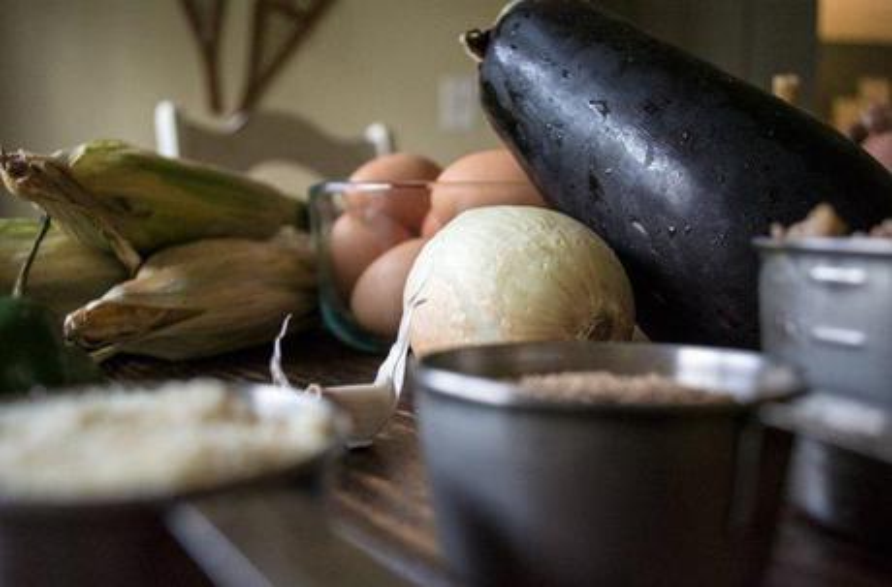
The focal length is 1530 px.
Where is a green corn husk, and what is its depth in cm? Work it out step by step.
Location: (202, 299)
Edges: (66, 336), (313, 270)
Size in the image = √((313 - 66)² + (336 - 270)²) = 256 px
Physical size ≈ 12.6 cm
Distance = focal length · physical size / size in the image = 1530 · 12.6 / 256 = 75.3 cm
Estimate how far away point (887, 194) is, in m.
0.620
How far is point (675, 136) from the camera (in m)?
0.652
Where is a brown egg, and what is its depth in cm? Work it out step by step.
Location: (481, 194)
Edges: (431, 194), (526, 177)
Size in the image = √((526 - 431)² + (194 - 177)²) = 97 px
Physical size ≈ 4.7 cm
Distance = focal length · physical size / size in the image = 1530 · 4.7 / 97 = 74.1 cm
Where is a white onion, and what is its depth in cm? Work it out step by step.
Location: (516, 281)
Edges: (406, 285), (627, 281)
Size in the image = √((627 - 406)² + (285 - 281)²) = 221 px
Physical size ≈ 8.8 cm
Distance = focal length · physical size / size in the image = 1530 · 8.8 / 221 = 60.9 cm
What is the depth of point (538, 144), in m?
0.713
